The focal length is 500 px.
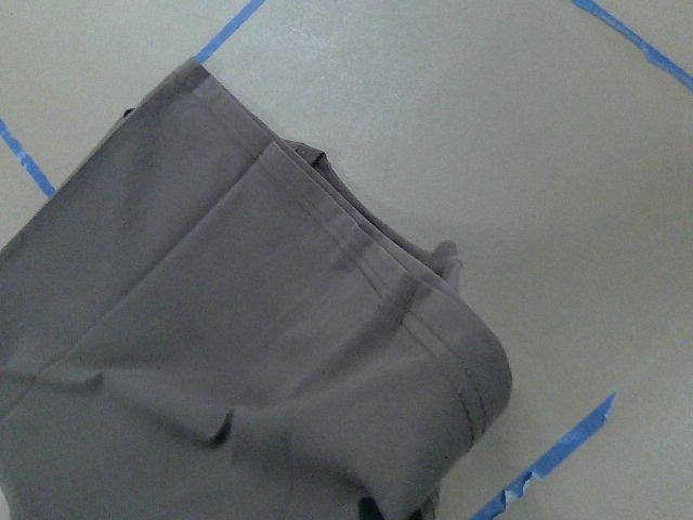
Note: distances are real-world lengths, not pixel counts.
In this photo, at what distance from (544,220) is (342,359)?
162 mm

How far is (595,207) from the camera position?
1.079 feet

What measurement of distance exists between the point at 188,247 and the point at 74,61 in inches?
8.65

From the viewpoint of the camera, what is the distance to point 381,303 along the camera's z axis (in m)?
0.32

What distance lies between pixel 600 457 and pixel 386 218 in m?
0.20

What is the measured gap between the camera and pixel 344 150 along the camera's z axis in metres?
0.37

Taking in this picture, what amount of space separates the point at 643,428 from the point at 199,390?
285 mm

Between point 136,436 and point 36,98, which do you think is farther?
point 36,98

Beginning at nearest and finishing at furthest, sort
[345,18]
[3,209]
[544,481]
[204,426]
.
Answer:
1. [544,481]
2. [204,426]
3. [345,18]
4. [3,209]

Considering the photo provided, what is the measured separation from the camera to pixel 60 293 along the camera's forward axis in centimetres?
39.2

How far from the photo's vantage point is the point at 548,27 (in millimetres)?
355

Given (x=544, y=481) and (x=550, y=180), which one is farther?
(x=550, y=180)

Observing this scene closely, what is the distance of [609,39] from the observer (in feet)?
1.13

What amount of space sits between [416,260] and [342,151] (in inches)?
4.06

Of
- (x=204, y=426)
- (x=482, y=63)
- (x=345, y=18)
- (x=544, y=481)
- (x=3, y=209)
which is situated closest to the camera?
(x=544, y=481)

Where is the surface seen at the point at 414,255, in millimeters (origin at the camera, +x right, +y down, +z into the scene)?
(46, -2, 347)

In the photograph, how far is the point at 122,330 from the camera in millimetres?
367

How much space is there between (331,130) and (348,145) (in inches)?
0.71

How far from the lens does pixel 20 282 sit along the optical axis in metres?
0.41

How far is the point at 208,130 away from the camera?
0.39 meters

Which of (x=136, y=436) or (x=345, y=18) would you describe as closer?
(x=136, y=436)

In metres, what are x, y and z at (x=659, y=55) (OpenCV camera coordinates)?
(0.210, -0.136, 0.335)

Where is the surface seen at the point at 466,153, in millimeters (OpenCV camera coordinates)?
(83, -74, 353)
